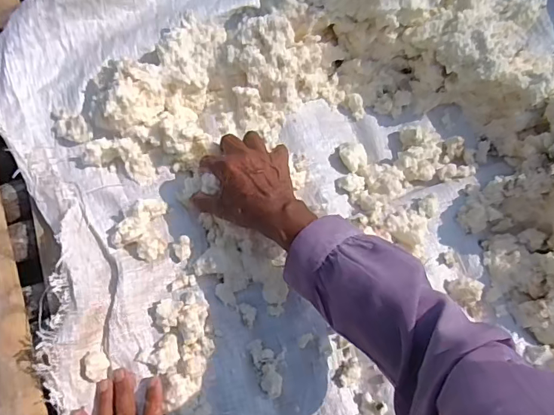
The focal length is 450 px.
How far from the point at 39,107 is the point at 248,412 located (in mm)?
478

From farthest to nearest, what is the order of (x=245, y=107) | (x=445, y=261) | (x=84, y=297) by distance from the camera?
(x=245, y=107) → (x=445, y=261) → (x=84, y=297)

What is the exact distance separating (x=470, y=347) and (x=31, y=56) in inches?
25.18

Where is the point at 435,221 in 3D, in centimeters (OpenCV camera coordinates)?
(20.5, 1.9, 57.0)

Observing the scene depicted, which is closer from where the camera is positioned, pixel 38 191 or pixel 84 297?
pixel 84 297

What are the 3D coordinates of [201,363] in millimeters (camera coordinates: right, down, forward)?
(-85, 177, 505)

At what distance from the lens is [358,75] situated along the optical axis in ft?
2.13

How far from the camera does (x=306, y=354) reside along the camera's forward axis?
1.649 feet

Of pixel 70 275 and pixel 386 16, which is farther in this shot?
pixel 386 16

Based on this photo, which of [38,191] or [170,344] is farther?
[38,191]

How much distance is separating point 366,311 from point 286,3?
1.375 feet

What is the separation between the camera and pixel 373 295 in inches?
14.89

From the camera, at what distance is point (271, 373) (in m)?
0.50

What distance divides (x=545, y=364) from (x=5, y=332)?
0.61 meters

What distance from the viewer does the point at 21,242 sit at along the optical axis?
0.57 metres

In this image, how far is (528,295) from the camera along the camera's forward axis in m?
0.53

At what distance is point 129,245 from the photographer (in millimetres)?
545

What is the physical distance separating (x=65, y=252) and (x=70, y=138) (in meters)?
0.17

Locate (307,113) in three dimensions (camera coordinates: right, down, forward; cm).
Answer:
(4.3, -13.3, 63.1)

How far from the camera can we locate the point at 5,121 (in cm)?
59.2

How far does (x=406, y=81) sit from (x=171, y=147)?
1.134 ft

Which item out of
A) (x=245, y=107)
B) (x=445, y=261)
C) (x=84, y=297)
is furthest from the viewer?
(x=245, y=107)

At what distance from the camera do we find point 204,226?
57.2 centimetres
